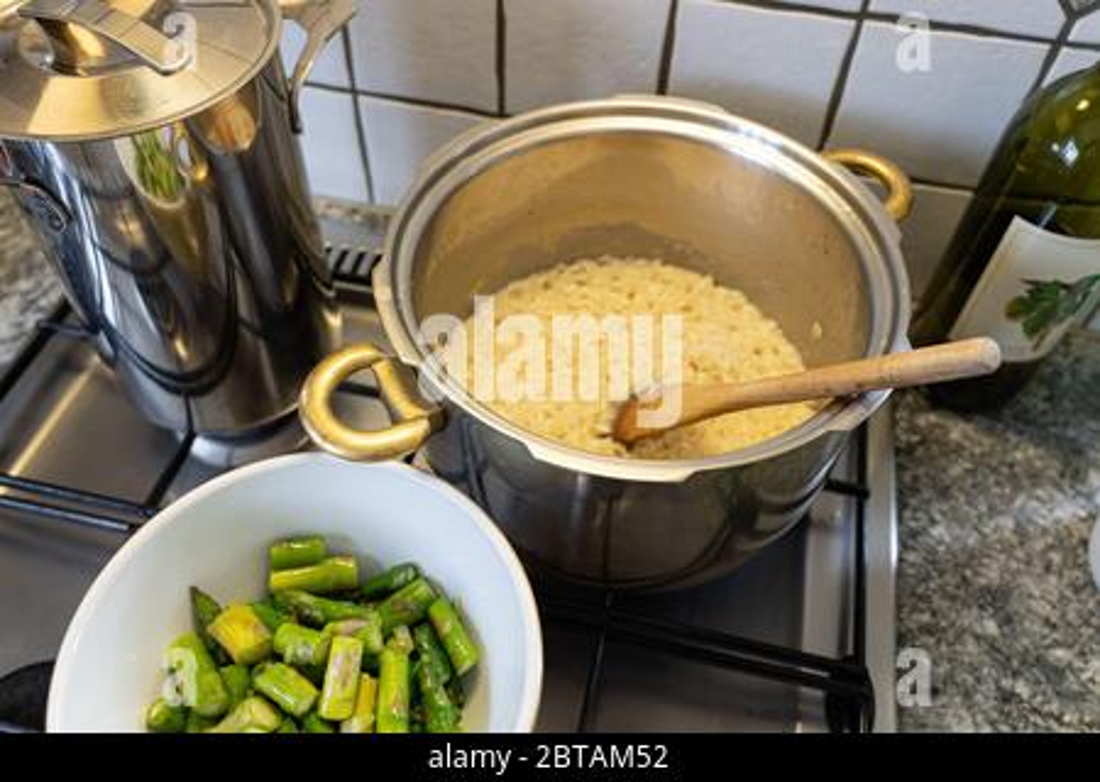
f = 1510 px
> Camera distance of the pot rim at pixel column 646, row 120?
29 inches.
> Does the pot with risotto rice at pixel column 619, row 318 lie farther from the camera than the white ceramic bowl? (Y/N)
Y.
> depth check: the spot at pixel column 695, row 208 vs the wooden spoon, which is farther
The spot at pixel column 695, row 208.
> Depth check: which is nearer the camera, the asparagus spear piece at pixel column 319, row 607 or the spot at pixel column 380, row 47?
The asparagus spear piece at pixel column 319, row 607.
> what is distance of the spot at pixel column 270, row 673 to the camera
25 inches.
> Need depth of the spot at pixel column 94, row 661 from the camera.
24 inches.
